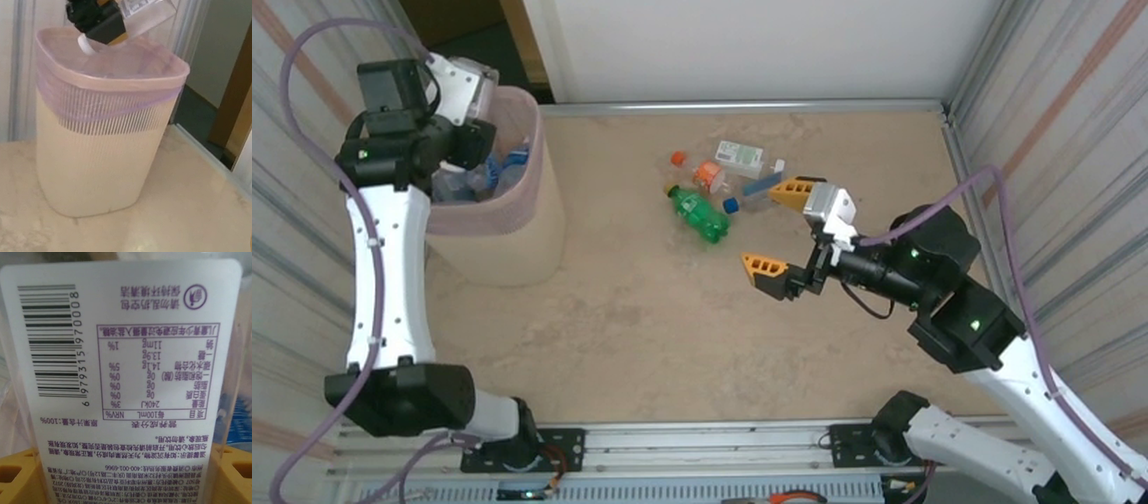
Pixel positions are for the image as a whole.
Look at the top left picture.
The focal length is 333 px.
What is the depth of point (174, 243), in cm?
61.5
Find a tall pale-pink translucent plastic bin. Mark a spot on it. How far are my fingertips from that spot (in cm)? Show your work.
Where the fingertips would meet: at (109, 225), depth ≈ 9.4 cm
Tall pale-pink translucent plastic bin: at (92, 158), depth ≈ 55.4 cm
Forward = object depth - fingertip depth = 55.4 - 9.4 = 46.0 cm
Right of the fingertips ≈ -2.5 cm
Down from the fingertips ≈ 5.4 cm
Distance = sqrt(forward^2 + right^2 + down^2) = sqrt(46.0^2 + (-2.5)^2 + 5.4^2) = 46.4 cm
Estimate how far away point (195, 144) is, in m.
0.938
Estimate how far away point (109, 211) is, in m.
0.652
